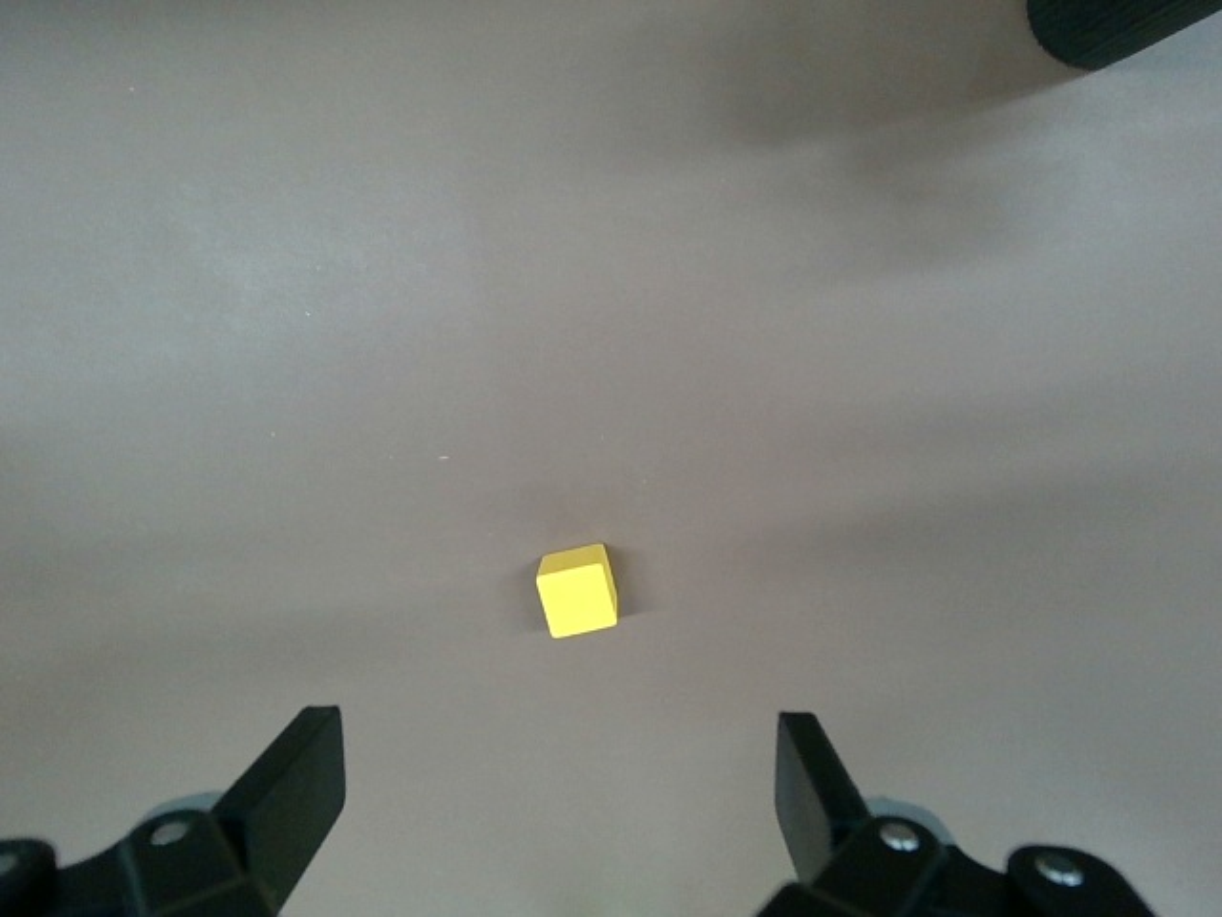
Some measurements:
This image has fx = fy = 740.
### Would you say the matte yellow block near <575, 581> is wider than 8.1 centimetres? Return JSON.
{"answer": false}

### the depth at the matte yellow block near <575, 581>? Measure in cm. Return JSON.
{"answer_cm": 52.7}

